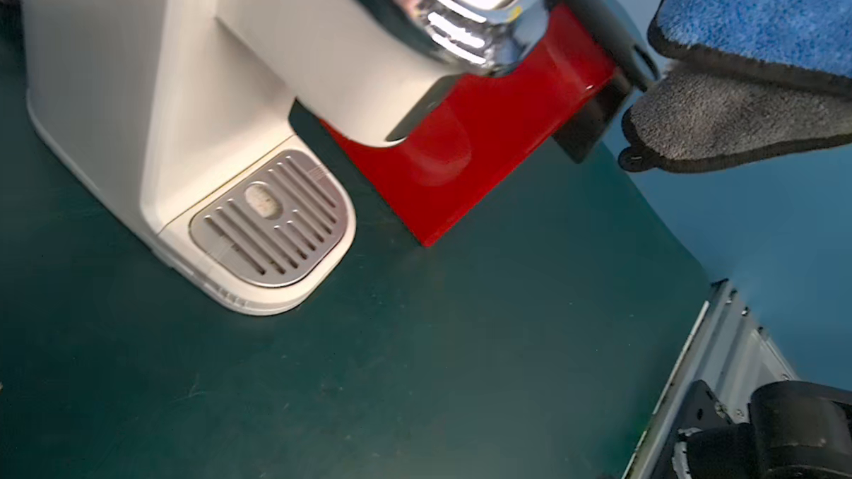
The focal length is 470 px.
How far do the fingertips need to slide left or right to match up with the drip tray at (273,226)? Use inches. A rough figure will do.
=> left 4 inches
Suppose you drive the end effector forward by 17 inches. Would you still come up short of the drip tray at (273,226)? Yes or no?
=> no
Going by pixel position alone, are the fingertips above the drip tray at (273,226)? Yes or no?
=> no
